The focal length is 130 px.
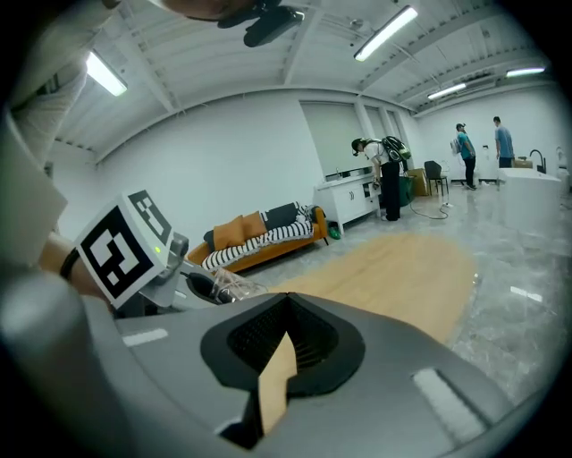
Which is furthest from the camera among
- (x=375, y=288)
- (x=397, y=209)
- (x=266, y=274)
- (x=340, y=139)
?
(x=340, y=139)

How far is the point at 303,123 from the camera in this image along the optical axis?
2.00m

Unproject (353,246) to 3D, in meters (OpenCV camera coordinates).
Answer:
(0.772, 0.241, 1.488)

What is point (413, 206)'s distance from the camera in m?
2.01

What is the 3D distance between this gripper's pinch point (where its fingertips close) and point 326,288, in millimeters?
382

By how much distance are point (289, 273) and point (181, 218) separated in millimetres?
1740

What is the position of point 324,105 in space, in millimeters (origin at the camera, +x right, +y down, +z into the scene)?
(757, -2475, 2161)

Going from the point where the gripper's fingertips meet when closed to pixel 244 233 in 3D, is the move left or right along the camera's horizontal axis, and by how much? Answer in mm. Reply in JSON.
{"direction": "left", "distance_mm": 533}

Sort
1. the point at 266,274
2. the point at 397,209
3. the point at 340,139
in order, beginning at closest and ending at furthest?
the point at 266,274, the point at 397,209, the point at 340,139

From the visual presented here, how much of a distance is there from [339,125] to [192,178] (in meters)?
2.87

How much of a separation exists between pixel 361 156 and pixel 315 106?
4.645 feet

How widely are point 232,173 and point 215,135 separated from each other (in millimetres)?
670

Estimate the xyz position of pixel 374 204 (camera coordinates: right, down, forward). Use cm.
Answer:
(144.9, -36.3, 203.2)

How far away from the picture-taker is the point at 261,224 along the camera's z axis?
6.051 feet

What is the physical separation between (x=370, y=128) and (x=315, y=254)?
120.02 inches

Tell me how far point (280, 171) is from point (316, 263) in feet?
4.80

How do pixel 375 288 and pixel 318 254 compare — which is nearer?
pixel 375 288

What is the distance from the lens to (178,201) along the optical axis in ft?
5.46

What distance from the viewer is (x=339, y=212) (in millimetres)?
1856

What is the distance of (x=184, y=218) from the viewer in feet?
5.66

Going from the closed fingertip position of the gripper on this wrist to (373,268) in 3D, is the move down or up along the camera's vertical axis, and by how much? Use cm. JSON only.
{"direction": "down", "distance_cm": 10.3}

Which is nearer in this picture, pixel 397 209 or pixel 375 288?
pixel 375 288

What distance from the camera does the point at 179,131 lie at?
1.49 metres

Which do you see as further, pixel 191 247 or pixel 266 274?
pixel 191 247

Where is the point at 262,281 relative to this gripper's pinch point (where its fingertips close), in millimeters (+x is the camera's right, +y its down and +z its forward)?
(-262, 530, 1241)

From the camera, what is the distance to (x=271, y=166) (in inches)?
77.51

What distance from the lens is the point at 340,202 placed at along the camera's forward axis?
1.84 meters
